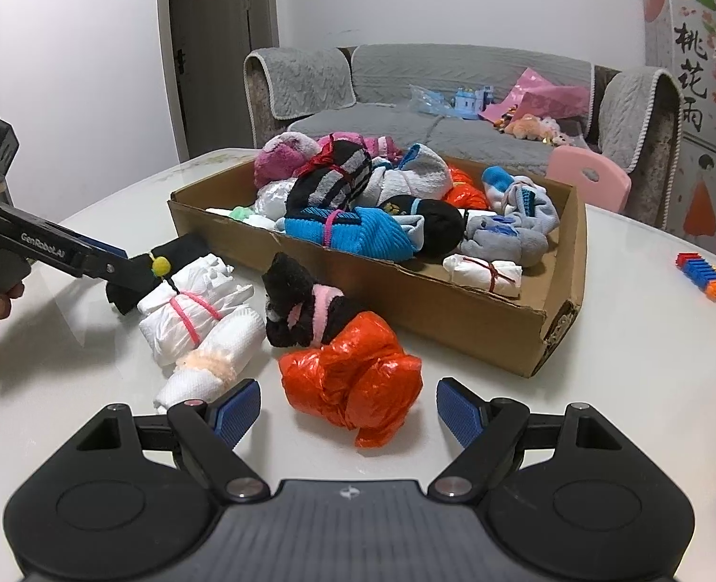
Euclidean the orange bag at pixel 351,383–pixel 293,37 (mm):
2251
pixel 87,249 to pixel 601,269 dist (mm):
384
Euclidean distance pixel 425,87 to pixel 110,374 (mm):
1645
